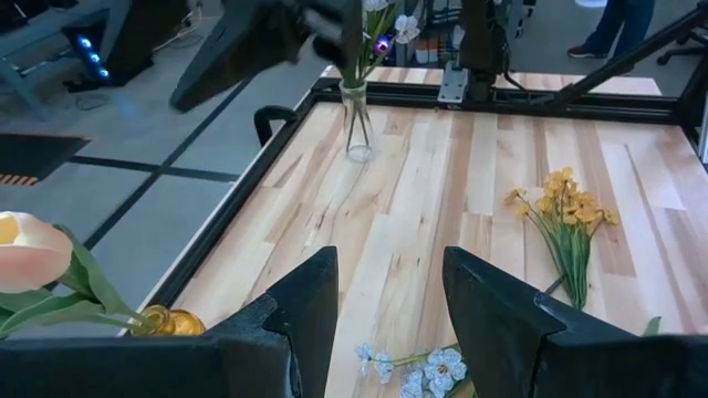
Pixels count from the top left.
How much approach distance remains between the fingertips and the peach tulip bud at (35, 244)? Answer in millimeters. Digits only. 37
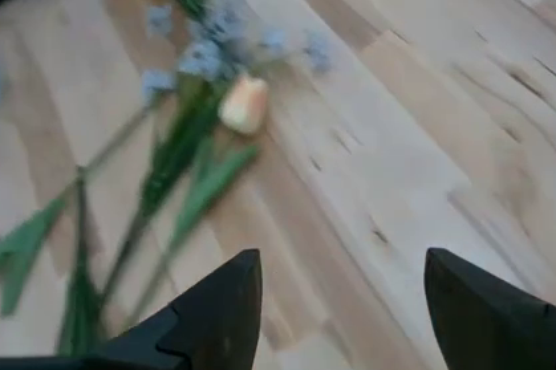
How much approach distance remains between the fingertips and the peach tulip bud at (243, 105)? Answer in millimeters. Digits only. 245
